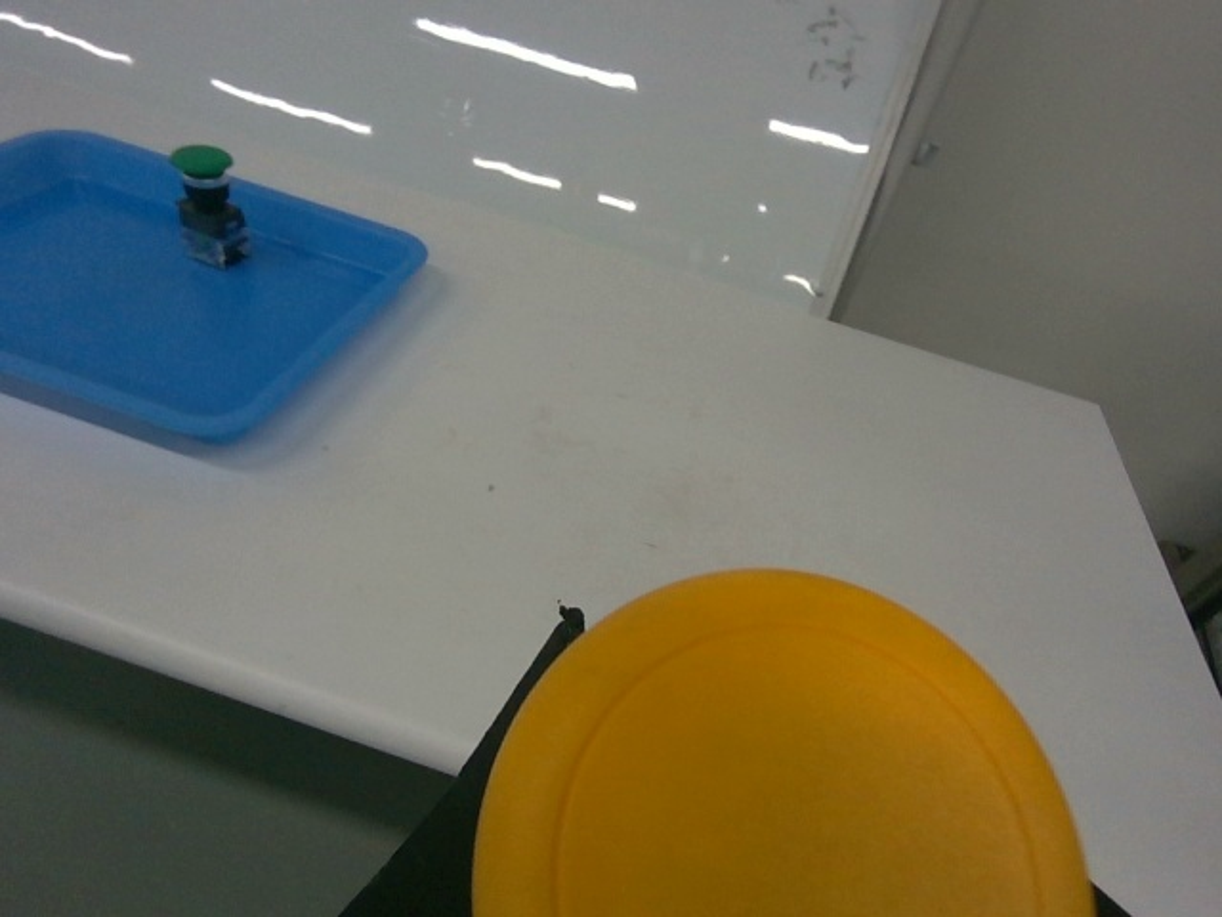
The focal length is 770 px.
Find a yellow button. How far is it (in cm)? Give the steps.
Pixel: (783, 755)
Endpoints: (505, 743), (1037, 743)
Size in pixels = 1037 - 505 = 532 px
Actual size ≈ 5.0 cm
Depth = focal length × actual size / size in pixels = 770 × 5.0 / 532 = 7.2 cm
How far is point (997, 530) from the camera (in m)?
0.534
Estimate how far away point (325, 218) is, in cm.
58.1
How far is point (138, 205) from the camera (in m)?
0.591
